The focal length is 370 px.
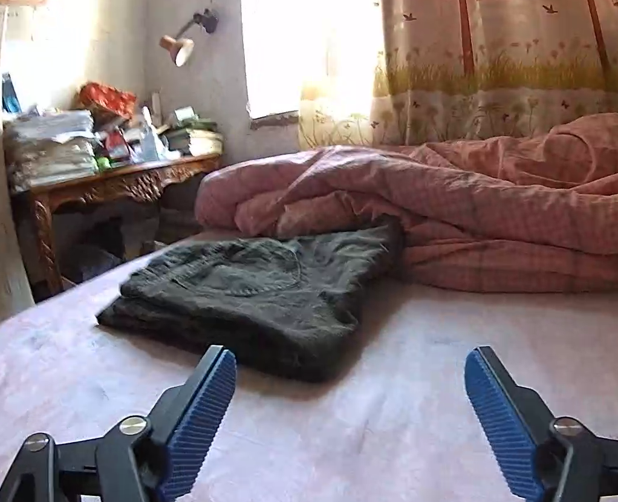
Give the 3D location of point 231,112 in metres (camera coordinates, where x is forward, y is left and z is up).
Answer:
(1.534, 0.352, 0.605)

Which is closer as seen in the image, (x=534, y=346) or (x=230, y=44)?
(x=534, y=346)

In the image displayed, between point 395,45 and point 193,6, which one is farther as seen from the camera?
point 193,6

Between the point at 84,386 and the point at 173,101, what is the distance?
1675mm

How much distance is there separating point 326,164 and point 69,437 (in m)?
0.504

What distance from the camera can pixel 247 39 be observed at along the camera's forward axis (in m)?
1.397

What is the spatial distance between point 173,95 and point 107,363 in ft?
5.392

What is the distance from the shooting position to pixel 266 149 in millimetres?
1507

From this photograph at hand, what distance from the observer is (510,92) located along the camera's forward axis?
3.283ft

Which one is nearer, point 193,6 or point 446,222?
point 446,222

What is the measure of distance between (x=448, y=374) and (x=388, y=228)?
0.237 meters

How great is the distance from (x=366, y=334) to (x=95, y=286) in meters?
0.515

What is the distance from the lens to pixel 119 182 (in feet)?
3.653

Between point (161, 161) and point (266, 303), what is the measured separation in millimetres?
1084

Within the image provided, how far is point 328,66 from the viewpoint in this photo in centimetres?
124.7

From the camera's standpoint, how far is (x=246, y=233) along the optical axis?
0.808m

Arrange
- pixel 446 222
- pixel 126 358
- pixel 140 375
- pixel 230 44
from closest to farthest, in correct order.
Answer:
pixel 140 375 < pixel 126 358 < pixel 446 222 < pixel 230 44

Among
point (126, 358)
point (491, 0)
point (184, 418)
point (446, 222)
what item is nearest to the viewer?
point (184, 418)

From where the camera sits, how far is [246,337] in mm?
320

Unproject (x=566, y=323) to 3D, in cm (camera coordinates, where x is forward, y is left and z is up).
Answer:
(29.3, -24.9, -7.2)

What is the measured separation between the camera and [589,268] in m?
0.336

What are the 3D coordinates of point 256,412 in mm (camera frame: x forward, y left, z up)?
(255, 41, -119)

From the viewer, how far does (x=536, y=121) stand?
0.979 m
